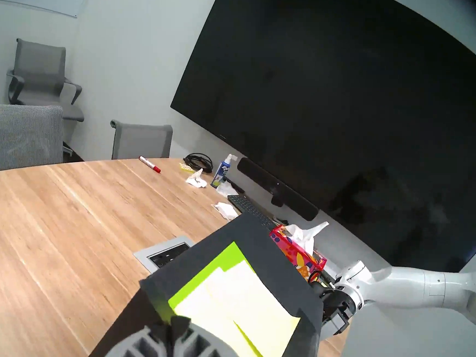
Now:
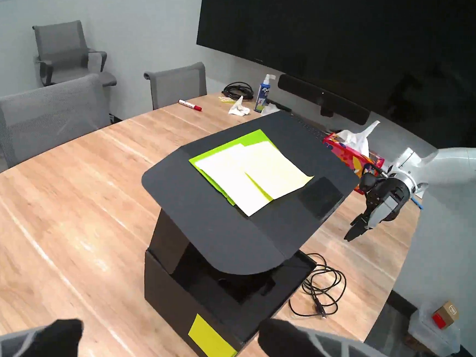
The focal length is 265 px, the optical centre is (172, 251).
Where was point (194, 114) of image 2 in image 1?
[152, 174]
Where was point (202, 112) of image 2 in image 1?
[160, 174]
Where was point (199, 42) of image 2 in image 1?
[173, 105]
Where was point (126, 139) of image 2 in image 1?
[73, 182]
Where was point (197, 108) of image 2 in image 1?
[156, 168]
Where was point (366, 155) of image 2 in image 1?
[310, 253]
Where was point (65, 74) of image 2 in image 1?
[35, 95]
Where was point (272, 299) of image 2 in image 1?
out of view
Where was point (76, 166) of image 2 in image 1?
[7, 201]
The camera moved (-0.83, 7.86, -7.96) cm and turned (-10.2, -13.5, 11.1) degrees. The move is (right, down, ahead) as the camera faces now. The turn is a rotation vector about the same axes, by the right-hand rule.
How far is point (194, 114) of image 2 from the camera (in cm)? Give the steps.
Same point in image 1: (152, 174)
Lens distortion: small
Corrected for the turn = (152, 174) rotated by (10.2, 13.5, -11.1) degrees = (195, 119)
Parallax in y = 119 - 114 = 5 px, too small to triangulate
Depth ≈ 120.5 cm
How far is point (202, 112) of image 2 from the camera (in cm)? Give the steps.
Same point in image 1: (160, 174)
Lens distortion: small
Corrected for the turn = (160, 174) rotated by (10.2, 13.5, -11.1) degrees = (203, 116)
Parallax in y = 116 - 112 = 4 px, too small to triangulate
Depth ≈ 122.9 cm
